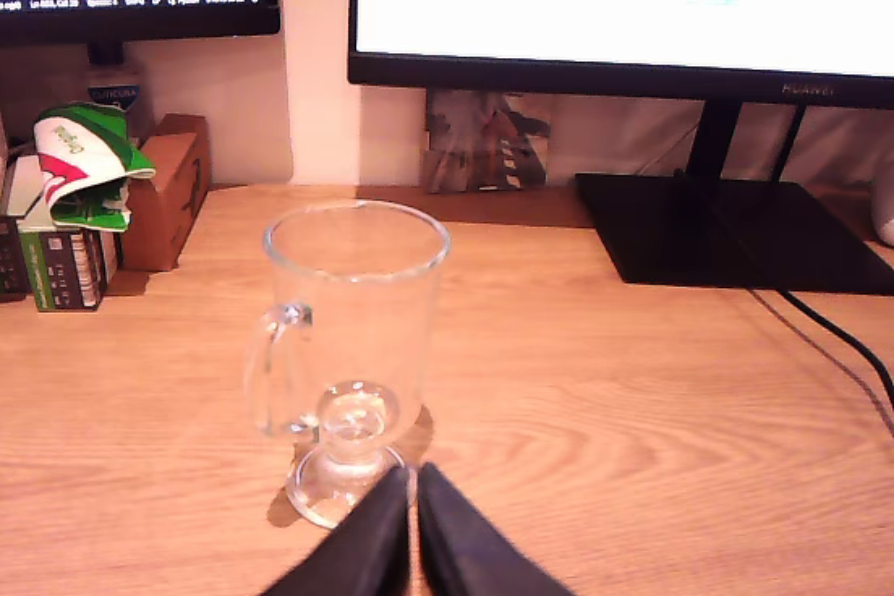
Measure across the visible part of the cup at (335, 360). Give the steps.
Real span ≈ 12.5 cm
Edges: (308, 519), (363, 201)
Apparent span = √((363 - 308)² + (519 - 201)²) = 323 px
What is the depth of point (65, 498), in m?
0.29
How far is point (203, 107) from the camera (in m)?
0.56
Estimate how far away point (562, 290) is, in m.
0.46
